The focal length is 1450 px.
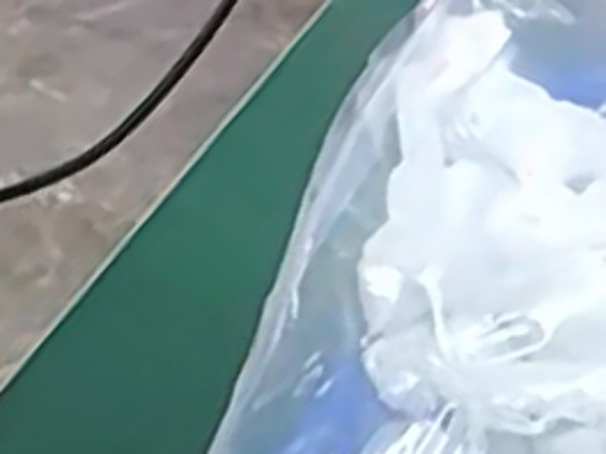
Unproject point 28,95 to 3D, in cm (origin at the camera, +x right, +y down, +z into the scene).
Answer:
(-36.6, -18.0, 200.6)

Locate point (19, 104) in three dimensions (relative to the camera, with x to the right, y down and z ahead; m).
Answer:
(-0.365, -0.162, 1.935)

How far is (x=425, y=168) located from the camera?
0.314m

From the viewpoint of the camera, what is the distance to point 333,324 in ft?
0.932

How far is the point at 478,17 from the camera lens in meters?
0.348

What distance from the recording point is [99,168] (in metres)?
1.669

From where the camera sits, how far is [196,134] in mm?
1721

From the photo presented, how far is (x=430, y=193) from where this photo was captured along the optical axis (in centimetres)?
30.8

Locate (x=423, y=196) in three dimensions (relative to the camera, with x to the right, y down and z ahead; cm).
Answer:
(2.6, -0.7, 30.8)

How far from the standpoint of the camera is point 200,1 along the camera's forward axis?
208.3 cm

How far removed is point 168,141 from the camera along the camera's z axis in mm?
1713

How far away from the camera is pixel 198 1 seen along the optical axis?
2084mm
